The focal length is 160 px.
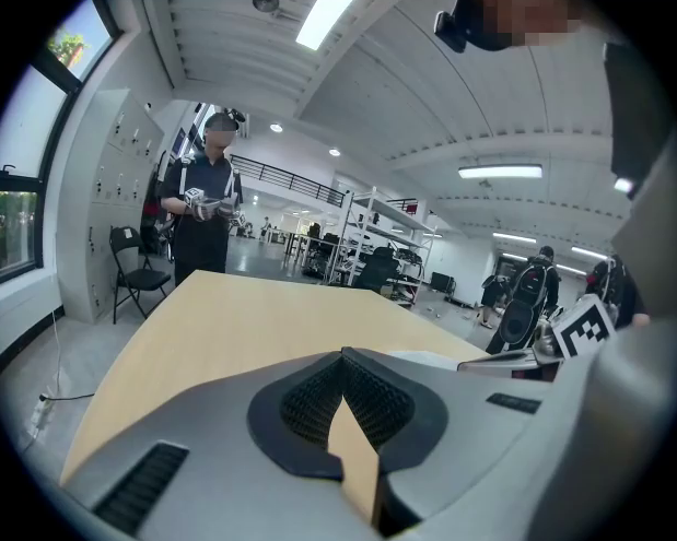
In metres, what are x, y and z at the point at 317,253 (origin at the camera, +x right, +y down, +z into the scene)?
(-0.588, -0.497, 4.628)

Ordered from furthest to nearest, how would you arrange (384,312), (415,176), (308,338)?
(415,176)
(384,312)
(308,338)

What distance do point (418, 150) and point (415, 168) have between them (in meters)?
0.582

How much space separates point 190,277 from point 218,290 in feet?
0.497

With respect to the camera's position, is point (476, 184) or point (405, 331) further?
point (476, 184)

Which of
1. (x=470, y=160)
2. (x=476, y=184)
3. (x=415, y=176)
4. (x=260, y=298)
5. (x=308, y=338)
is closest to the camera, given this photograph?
(x=308, y=338)

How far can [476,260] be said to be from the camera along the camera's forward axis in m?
4.449

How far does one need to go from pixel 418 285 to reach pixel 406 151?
8.140 ft

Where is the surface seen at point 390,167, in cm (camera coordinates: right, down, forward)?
(96.5, -190.1, 269.0)

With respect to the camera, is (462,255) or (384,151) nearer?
(384,151)

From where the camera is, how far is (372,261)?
7.177 ft

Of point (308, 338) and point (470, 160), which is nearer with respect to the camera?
point (308, 338)

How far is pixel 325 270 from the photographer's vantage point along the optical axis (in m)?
2.874

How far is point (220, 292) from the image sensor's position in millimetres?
474

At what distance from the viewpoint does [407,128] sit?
5.708 ft

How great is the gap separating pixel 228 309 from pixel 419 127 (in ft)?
8.930

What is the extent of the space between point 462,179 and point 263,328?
3648 mm

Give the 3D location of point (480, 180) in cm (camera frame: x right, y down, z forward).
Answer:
(248.9, -158.1, 215.4)

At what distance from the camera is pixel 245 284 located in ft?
1.991

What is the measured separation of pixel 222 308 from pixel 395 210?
2.736 meters

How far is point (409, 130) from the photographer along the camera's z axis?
1768 mm

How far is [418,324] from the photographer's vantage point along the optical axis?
26.14 inches

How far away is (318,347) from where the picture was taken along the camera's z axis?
1.209ft
